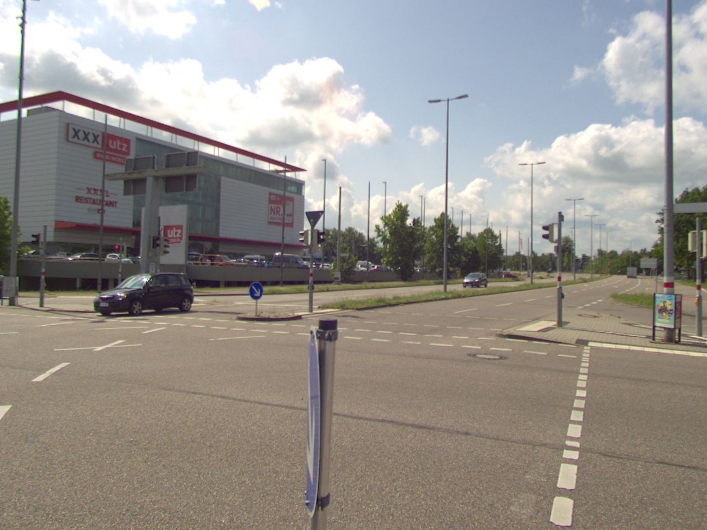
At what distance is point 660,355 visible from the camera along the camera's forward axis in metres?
11.8

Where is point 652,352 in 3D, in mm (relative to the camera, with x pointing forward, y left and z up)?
(12074, -6490, -1840)

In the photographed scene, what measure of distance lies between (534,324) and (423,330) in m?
4.03

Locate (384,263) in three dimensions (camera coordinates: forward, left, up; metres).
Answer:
(72.50, -4.12, 0.20)

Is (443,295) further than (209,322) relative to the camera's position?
Yes

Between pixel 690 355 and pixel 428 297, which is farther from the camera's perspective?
pixel 428 297

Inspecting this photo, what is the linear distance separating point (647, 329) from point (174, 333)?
1454cm

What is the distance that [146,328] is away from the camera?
14.4 m

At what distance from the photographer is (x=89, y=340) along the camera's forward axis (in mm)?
11638

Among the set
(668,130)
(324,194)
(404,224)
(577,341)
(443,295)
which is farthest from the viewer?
(404,224)

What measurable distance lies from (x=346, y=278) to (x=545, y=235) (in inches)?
1687

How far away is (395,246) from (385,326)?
56577mm

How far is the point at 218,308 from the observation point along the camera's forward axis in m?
23.7

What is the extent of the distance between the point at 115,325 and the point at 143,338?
3.43 m

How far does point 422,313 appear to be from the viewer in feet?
70.2

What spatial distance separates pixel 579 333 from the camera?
15.1 m

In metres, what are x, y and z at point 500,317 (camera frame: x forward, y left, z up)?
(20.15, -5.36, -1.85)

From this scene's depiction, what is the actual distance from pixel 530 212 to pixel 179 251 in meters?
34.2

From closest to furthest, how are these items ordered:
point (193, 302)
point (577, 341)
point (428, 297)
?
point (577, 341) < point (193, 302) < point (428, 297)

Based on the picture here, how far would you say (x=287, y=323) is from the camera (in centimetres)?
1699

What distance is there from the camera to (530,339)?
45.2ft

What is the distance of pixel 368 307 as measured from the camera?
2333cm

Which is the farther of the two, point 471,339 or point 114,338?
point 471,339
